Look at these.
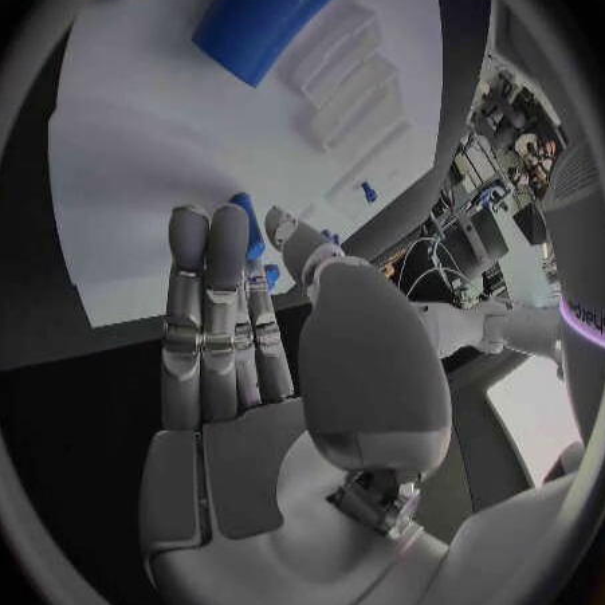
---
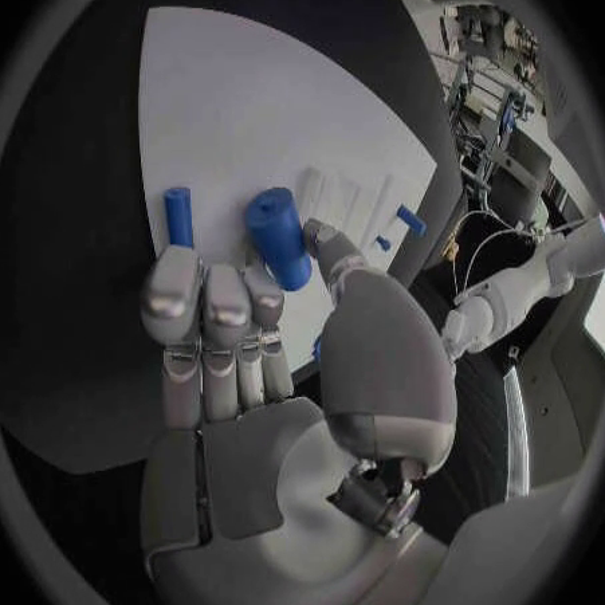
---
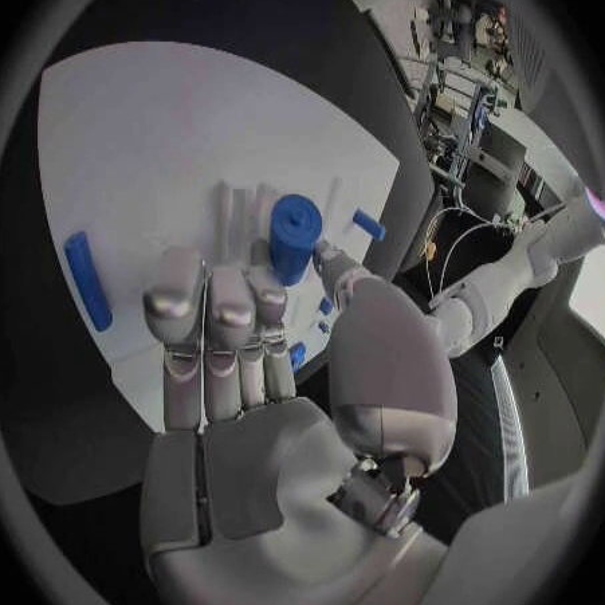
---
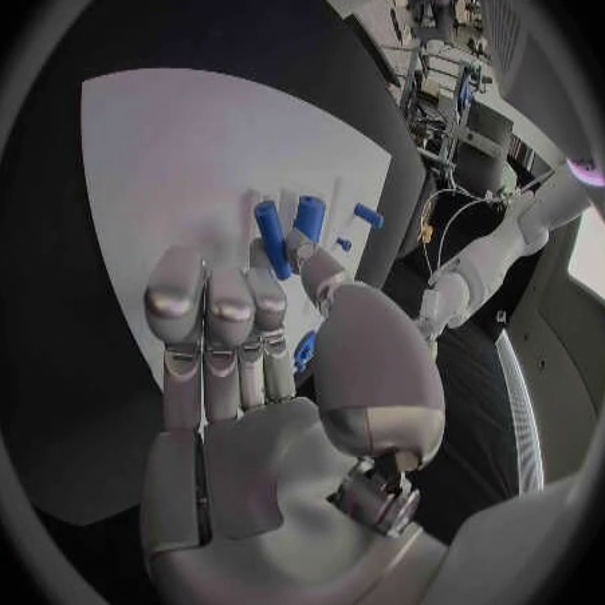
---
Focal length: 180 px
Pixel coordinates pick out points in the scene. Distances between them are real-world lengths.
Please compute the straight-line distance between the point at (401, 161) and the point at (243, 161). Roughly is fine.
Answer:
I'd say 36cm.
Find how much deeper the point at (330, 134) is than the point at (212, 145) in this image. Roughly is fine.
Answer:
About 6cm.
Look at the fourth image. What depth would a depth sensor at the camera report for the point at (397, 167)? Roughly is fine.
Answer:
It's 31cm away.
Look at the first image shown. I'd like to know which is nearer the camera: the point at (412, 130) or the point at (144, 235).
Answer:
the point at (144, 235)
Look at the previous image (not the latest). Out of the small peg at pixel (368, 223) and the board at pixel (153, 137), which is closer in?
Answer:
Closer: the board
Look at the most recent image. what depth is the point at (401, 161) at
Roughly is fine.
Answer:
31cm.
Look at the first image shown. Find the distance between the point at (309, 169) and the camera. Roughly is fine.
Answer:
Close to 14cm.
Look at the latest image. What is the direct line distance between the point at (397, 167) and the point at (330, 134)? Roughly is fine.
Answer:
approx 25cm
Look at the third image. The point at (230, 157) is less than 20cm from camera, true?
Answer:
Yes
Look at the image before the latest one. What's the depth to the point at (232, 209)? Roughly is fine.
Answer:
It's 11cm away.
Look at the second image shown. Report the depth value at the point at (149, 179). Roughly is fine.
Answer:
6cm or so.
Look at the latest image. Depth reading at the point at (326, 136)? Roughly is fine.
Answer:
15cm.
